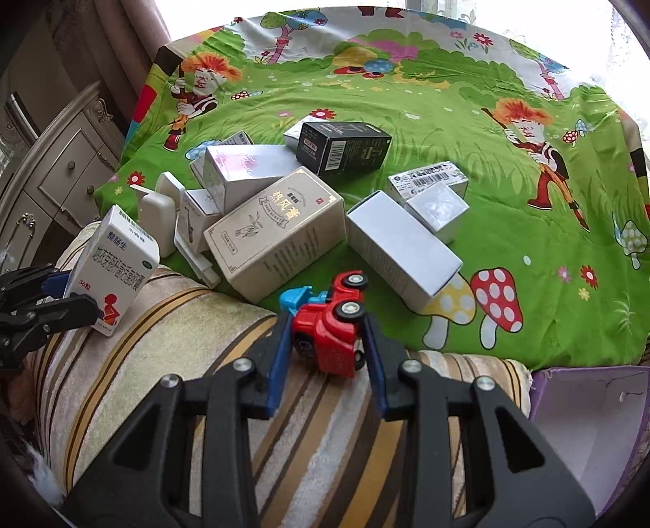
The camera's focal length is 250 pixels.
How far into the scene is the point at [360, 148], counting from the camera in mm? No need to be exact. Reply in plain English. The range from the camera to the point at [360, 148] is 210 mm.
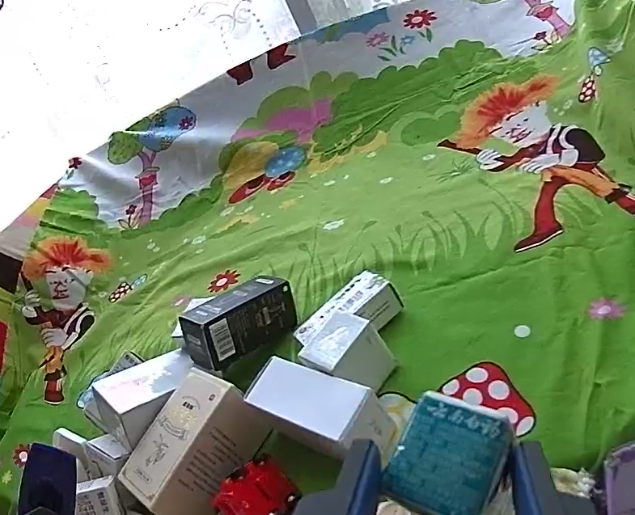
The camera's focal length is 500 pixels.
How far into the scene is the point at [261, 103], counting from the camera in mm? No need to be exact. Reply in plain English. The range from the camera to the point at [261, 103] is 689 mm.
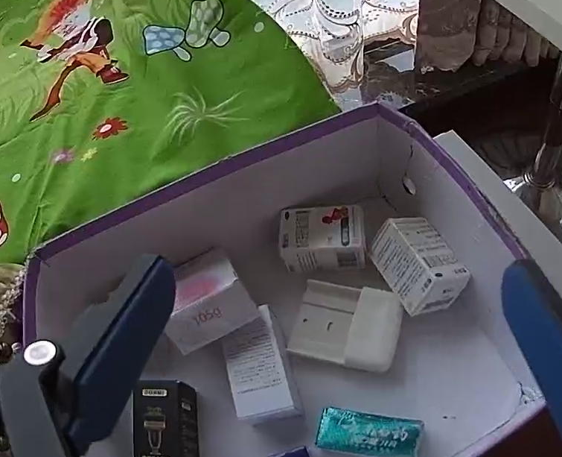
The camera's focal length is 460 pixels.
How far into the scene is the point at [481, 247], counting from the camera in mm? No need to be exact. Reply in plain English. The range from the camera to the point at [481, 247] is 287 mm.
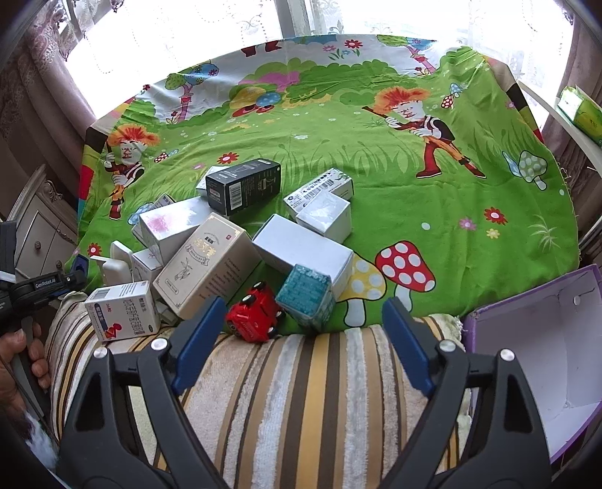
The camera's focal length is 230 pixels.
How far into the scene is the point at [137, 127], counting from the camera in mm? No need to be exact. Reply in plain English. The range from the camera to the point at [137, 127] is 400 mm.
